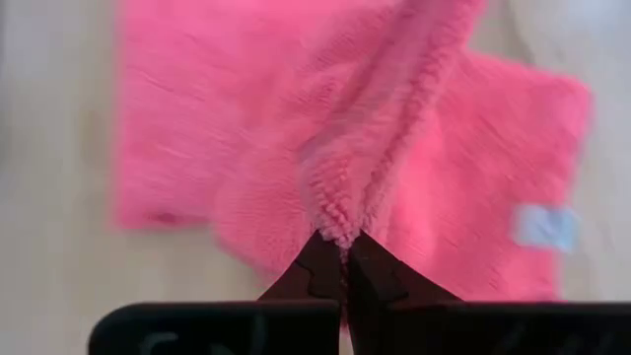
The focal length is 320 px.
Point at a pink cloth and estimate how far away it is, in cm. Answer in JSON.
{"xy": [316, 117], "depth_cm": 17.9}
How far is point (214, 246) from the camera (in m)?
0.18
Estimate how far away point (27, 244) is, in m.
0.18
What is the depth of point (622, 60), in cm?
20.3
